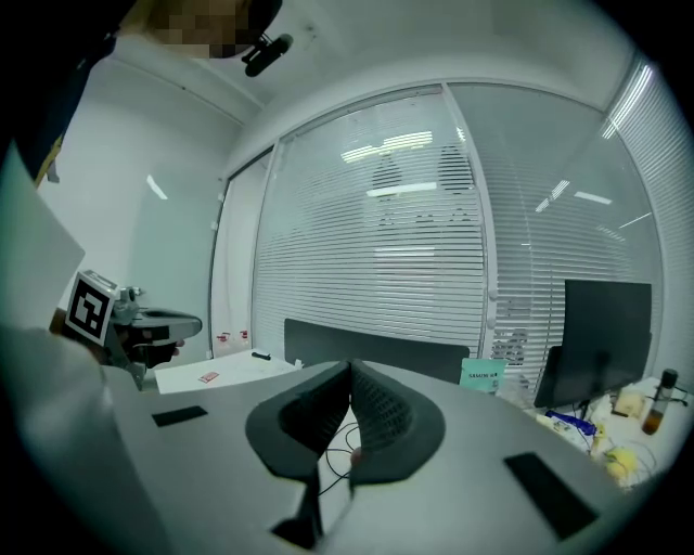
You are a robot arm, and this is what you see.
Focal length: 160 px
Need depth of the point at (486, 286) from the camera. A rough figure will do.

467 mm.

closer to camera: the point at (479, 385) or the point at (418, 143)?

The point at (479, 385).

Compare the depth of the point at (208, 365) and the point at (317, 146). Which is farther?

The point at (317, 146).

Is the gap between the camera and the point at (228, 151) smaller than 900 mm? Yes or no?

No.

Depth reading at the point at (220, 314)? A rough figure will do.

1610 mm.

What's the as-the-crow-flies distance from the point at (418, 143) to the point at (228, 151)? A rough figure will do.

2486 mm.

